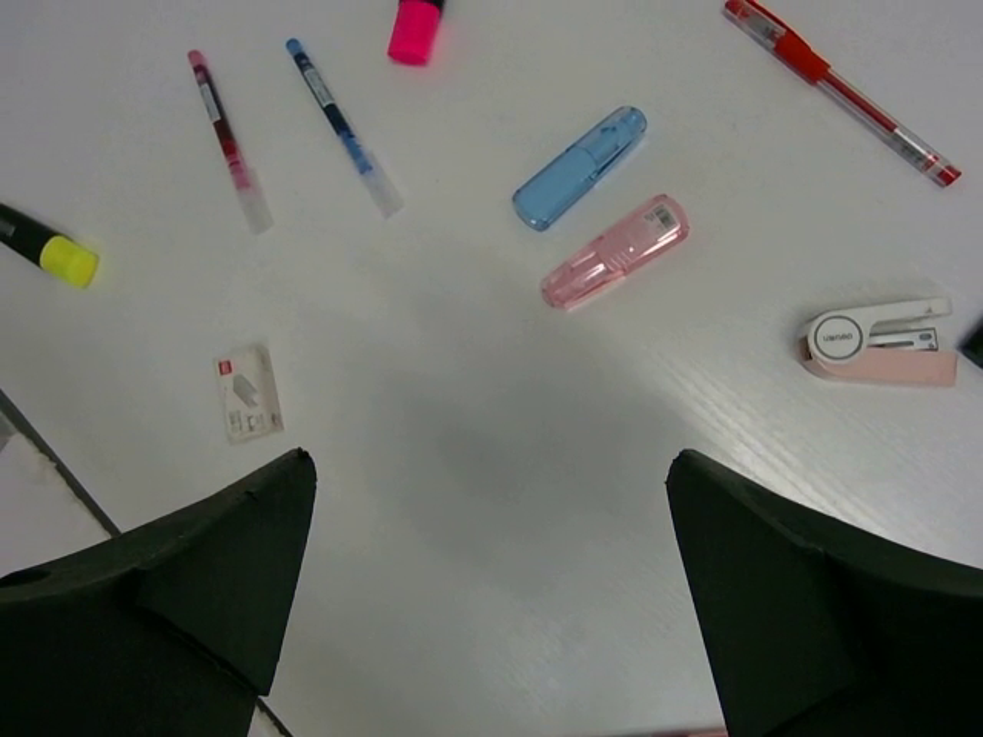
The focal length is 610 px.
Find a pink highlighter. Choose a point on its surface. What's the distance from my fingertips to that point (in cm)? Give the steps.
Where the fingertips would meet: at (491, 463), depth ≈ 14.9 cm
Pink highlighter: at (656, 226), depth ≈ 31.9 cm
Forward = object depth - fingertip depth = 31.9 - 14.9 = 17.0 cm
Right of the fingertips ≈ 8.4 cm
Down from the fingertips ≈ -10.1 cm
Distance = √(forward² + right² + down²) = √(17.0² + 8.4² + (-10.1)²) = 21.5 cm
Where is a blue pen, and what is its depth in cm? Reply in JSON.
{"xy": [384, 192], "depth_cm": 37.2}
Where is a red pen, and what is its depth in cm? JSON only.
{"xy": [916, 149], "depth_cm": 30.0}
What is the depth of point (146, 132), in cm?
42.1
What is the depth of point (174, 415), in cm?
39.9
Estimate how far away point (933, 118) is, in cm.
30.0
